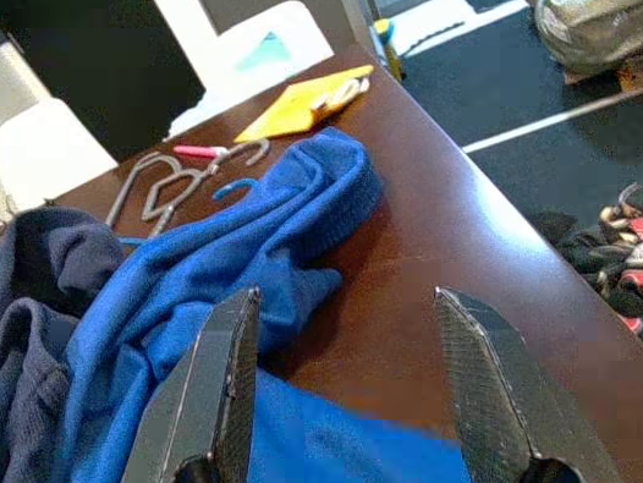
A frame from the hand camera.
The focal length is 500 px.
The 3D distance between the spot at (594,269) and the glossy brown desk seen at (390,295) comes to 0.293 meters.
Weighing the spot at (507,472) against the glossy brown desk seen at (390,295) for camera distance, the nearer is the spot at (507,472).
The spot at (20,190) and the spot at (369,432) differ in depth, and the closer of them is the spot at (369,432).
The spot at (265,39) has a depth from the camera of 1.030 meters.
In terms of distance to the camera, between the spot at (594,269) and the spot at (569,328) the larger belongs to the spot at (594,269).
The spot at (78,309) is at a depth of 0.291 meters.
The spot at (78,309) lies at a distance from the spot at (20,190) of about 1.277 meters.
